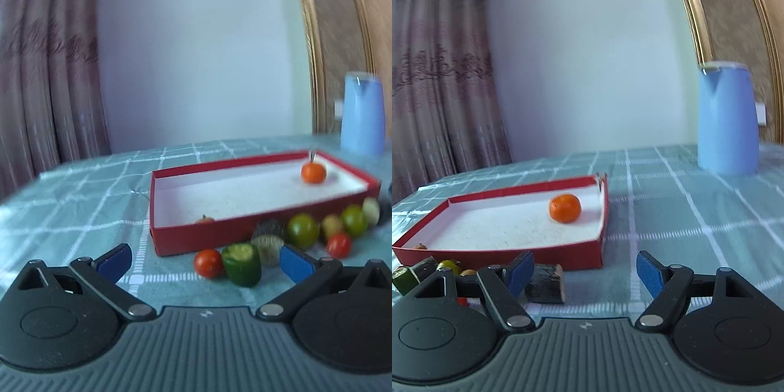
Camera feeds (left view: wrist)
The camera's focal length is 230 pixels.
depth at the green round fruit at (302, 231) (centimetres) = 19.4
nearer the camera, the orange mandarin at (313, 173) or point (255, 100) = orange mandarin at (313, 173)
viewer distance to the red box at (212, 233) (centimetres) = 21.3
point (299, 79) or the red tomato at (208, 262) in front = red tomato at (208, 262)
real distance the green round fruit at (302, 231) to the red tomato at (208, 262) (centimetres) = 9.4
point (293, 305) depth value (centimetres) = 6.1
point (351, 105) observed depth (centimetres) = 49.2
point (209, 14) or point (38, 294) in front = point (38, 294)
